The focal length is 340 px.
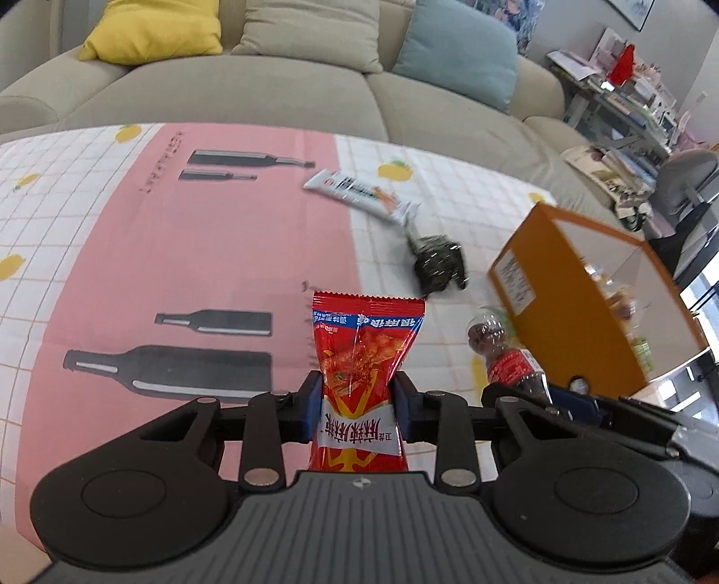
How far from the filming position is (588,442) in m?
0.062

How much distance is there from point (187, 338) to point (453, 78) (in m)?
1.127

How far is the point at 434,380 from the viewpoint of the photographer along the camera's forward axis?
274mm

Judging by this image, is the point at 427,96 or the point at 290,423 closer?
the point at 290,423

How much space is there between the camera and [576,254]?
0.257m

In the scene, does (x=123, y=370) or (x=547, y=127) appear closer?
(x=123, y=370)

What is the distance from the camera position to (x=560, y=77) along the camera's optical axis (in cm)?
112.9

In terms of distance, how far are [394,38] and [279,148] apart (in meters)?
0.840

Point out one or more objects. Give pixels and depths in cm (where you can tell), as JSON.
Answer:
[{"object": "red snack packet", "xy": [365, 354], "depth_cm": 15.0}, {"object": "cluttered shelf", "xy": [629, 90]}]

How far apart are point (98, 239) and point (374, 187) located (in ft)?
1.094

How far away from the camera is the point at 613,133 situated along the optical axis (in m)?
1.126

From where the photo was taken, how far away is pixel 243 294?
0.899 ft

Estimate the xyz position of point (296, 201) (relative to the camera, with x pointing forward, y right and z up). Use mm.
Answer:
(371, -76, 115)

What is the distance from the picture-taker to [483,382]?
28.5 centimetres

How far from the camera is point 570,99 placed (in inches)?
47.01

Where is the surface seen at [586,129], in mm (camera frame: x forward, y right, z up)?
(1236, 1121, 859)

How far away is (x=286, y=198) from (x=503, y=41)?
116.4cm
